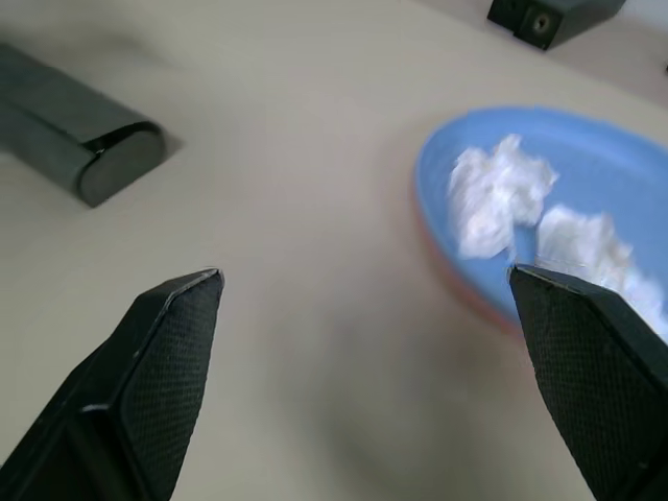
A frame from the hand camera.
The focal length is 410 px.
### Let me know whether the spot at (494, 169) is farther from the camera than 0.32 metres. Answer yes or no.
No

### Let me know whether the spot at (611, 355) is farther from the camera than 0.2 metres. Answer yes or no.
No

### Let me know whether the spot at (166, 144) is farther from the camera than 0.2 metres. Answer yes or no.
Yes

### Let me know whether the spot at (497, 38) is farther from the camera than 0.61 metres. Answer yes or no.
No

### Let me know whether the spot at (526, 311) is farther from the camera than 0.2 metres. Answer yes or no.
No

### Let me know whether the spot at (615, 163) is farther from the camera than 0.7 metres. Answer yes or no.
No

